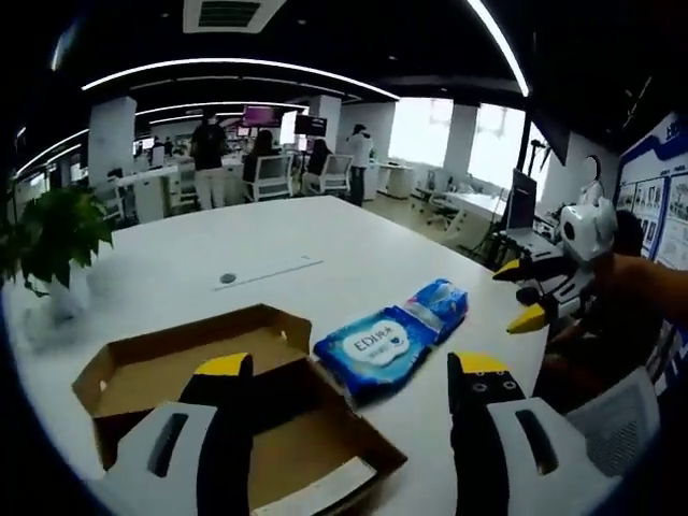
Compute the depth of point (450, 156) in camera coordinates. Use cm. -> 435.9 cm
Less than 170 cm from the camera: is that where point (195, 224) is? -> yes
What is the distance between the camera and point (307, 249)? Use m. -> 0.635 m
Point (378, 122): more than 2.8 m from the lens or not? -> yes
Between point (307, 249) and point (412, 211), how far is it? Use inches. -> 148.1 in
